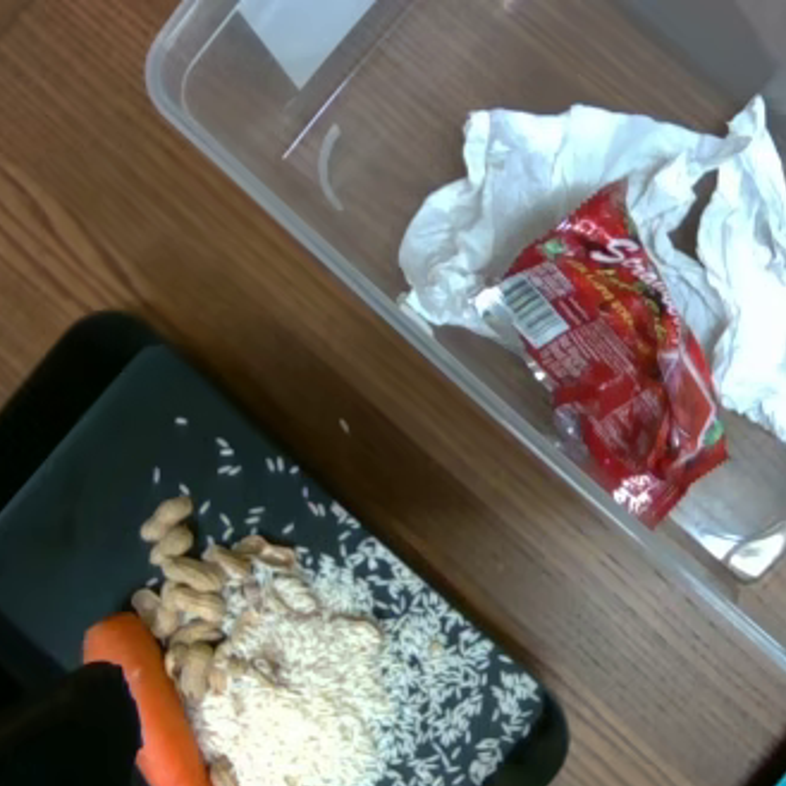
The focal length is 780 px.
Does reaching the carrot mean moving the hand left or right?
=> left
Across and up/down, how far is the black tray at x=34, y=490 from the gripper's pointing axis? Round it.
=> left: 22 cm / down: 11 cm
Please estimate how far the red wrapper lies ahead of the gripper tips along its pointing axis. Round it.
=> 22 cm
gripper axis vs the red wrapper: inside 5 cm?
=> yes
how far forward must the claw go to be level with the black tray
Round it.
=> 24 cm
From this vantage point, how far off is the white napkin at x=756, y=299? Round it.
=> 32 cm
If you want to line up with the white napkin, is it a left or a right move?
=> right
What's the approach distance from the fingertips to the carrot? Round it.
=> 19 cm
